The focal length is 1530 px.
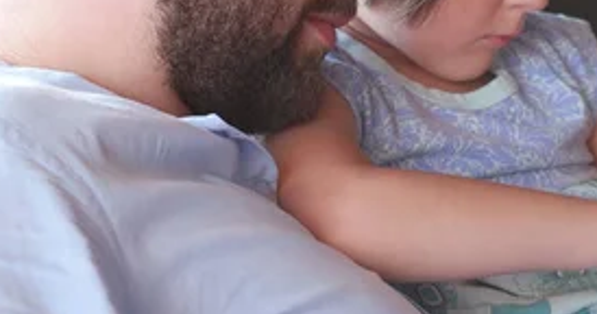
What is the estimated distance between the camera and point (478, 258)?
41.7 inches

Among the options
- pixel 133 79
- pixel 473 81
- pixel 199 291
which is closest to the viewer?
pixel 199 291

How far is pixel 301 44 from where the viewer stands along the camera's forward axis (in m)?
1.06

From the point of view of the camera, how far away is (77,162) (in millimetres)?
812

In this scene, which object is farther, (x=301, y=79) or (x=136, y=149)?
(x=301, y=79)

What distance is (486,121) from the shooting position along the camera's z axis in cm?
126

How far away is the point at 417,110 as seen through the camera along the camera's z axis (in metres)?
1.23

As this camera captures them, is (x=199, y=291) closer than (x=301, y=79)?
Yes

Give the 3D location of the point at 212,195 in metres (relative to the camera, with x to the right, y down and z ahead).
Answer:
(-0.05, 0.02, 0.89)

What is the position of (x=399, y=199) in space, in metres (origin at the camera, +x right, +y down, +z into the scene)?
(0.07, 0.03, 1.04)

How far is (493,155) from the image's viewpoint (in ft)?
4.07

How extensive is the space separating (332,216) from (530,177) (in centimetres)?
28

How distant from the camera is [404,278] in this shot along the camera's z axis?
107cm

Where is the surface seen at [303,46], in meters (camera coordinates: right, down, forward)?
(0.00, -0.08, 1.06)

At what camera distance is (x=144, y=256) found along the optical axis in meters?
0.82

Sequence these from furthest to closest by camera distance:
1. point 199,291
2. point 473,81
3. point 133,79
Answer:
point 473,81, point 133,79, point 199,291

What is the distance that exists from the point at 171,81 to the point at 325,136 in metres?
0.13

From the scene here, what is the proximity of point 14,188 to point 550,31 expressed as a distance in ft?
2.33

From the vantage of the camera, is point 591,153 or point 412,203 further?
point 591,153

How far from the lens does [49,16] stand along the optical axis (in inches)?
38.7

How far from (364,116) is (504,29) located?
153mm
